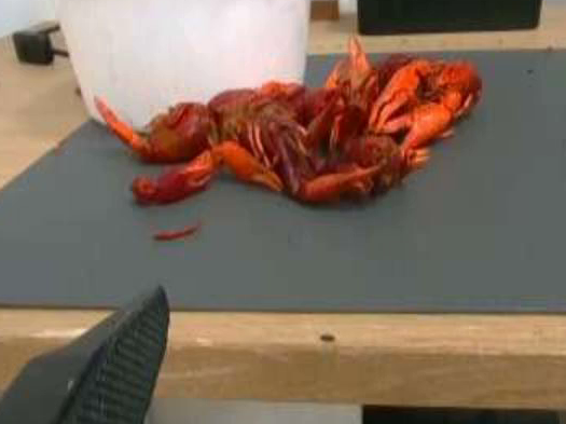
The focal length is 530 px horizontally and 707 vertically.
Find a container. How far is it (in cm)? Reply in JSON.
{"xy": [168, 22], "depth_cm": 35.8}
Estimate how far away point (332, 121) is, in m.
0.336
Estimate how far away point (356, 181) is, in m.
0.290
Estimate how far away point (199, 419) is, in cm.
112.5
